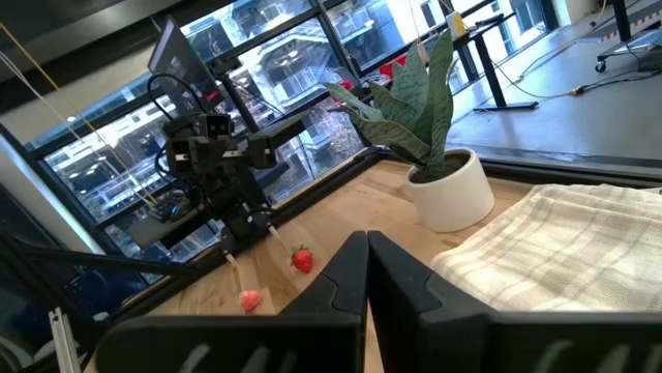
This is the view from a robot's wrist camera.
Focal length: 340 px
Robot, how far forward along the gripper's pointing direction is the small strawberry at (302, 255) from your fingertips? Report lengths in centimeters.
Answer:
~36cm.
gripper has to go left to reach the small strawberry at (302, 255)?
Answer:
Yep.
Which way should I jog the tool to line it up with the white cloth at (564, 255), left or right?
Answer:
Right.
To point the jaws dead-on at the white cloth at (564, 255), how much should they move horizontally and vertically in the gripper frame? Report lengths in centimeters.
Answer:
Right: 18cm / down: 10cm.
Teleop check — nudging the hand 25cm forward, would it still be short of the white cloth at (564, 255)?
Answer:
Nope.
